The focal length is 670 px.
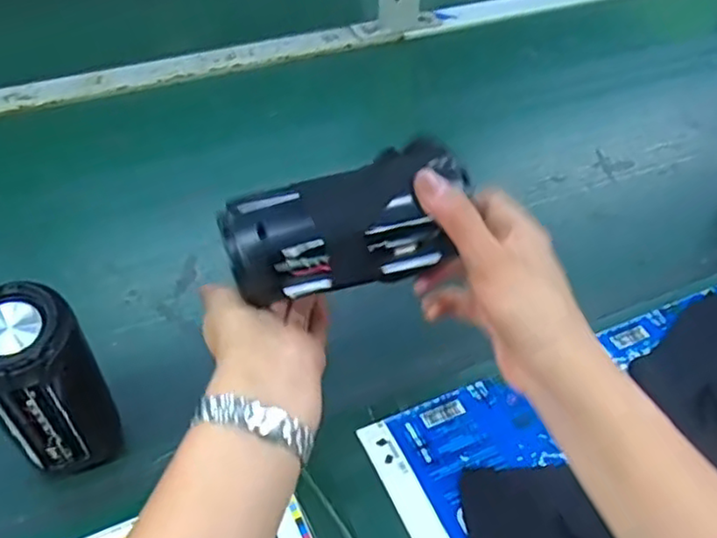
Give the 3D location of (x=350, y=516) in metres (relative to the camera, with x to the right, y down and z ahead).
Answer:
(-0.005, 0.160, 0.431)

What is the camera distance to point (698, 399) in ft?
1.53

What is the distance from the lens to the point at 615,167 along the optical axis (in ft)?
2.31

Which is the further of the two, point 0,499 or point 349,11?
point 349,11

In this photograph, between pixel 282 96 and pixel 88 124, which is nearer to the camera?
pixel 88 124

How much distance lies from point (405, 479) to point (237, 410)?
0.17 meters

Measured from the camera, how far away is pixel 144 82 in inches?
29.85

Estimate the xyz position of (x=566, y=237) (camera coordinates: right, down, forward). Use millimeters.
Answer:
(201, -30, 641)

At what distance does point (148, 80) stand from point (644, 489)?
0.66 metres

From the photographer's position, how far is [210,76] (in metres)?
0.78

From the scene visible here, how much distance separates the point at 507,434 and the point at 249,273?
0.23 metres

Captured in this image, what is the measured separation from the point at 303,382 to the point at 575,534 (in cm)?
21.2

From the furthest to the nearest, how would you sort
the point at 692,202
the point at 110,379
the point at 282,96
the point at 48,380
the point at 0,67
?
1. the point at 0,67
2. the point at 282,96
3. the point at 692,202
4. the point at 110,379
5. the point at 48,380

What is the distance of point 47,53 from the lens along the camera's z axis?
109.6 cm

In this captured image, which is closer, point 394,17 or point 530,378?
point 530,378

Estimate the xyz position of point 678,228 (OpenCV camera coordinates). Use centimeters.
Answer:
(31.5, -4.0, 65.5)

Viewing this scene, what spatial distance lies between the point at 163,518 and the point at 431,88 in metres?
0.67

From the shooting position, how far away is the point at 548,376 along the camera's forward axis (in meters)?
0.35

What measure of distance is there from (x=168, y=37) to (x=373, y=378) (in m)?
0.88

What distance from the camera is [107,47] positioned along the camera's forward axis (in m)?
1.13

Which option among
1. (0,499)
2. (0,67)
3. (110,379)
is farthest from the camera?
(0,67)

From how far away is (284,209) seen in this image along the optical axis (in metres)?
0.37

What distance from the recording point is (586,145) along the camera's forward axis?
2.403 ft
